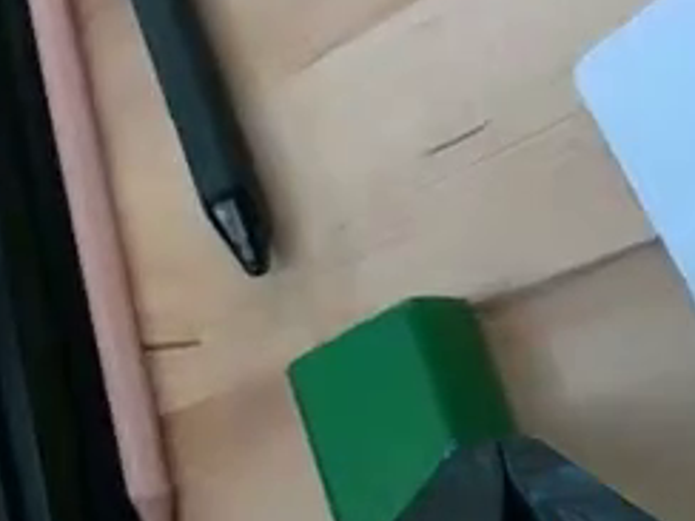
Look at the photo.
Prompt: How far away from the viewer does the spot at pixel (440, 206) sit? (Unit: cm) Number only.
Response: 12.3

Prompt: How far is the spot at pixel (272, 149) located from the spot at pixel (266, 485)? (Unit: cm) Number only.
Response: 5.3

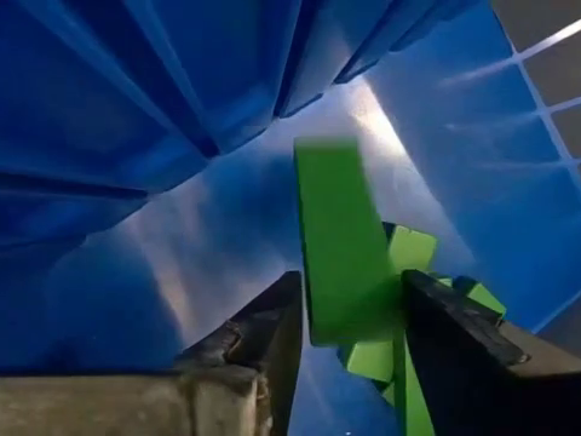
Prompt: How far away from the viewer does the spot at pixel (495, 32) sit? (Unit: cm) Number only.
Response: 20.5

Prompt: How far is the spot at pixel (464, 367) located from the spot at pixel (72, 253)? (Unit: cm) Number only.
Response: 17.8

